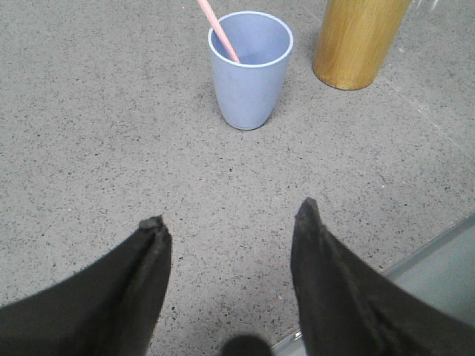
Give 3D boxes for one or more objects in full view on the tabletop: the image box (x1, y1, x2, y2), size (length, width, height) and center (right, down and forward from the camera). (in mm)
1. light blue cup: [209, 11, 293, 130], [76, 75, 107], [11, -101, 374] mm

